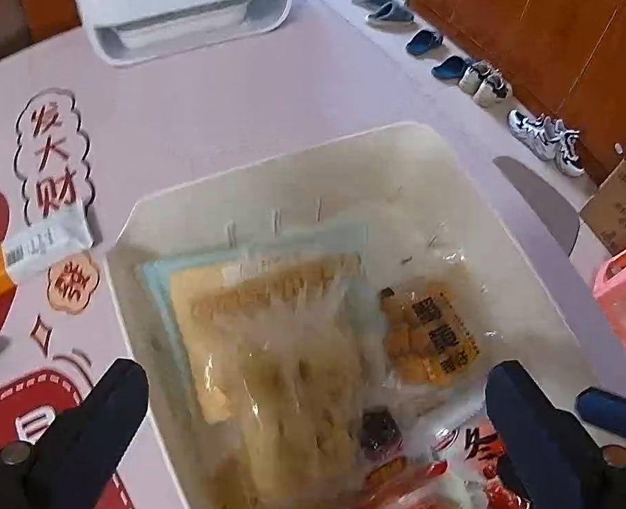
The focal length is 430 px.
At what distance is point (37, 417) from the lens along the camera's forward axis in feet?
0.816

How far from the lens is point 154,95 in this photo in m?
0.412

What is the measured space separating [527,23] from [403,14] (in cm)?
65.6

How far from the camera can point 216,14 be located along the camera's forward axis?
0.424m

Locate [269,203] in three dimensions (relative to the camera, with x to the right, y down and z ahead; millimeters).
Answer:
(-31, -36, 301)

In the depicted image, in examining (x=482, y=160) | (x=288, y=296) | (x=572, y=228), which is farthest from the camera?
(x=572, y=228)

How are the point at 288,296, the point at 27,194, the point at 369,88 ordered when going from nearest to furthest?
the point at 288,296 → the point at 27,194 → the point at 369,88

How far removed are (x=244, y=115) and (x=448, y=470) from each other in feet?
1.181

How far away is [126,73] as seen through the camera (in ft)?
1.406

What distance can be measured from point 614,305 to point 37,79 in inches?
60.27

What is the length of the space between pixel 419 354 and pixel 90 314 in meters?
0.240

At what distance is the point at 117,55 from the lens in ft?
1.356

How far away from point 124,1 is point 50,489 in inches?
17.20

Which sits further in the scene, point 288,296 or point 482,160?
point 482,160

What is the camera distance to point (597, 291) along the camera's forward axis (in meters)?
1.123

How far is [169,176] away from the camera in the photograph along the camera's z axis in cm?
36.1

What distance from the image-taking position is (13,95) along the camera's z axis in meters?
0.404

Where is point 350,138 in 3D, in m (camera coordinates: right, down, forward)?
(0.026, -0.079, 0.283)

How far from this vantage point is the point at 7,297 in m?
0.288

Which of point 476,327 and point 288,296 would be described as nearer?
point 288,296

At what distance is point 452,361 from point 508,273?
71mm

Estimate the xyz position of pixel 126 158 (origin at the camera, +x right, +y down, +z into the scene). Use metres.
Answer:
(-0.176, -0.090, 0.368)

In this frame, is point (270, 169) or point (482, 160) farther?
point (482, 160)
